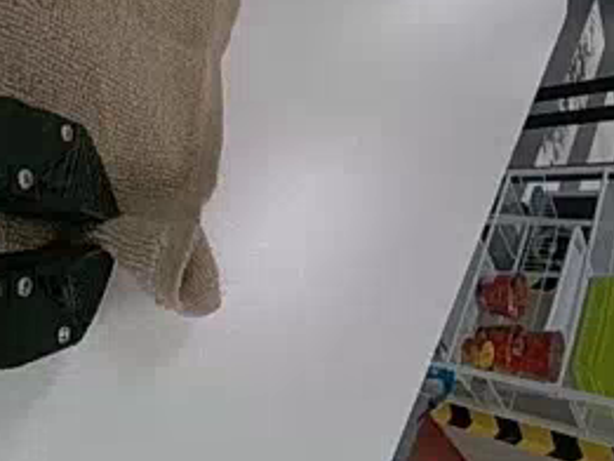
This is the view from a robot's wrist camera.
Between the point at (116, 379) and the point at (509, 266), the one closer to the camera is the point at (116, 379).
The estimated depth of the point at (252, 356) from the camera is 27.5 cm.
The distance from the camera to the point at (417, 229) is 39.4 cm.
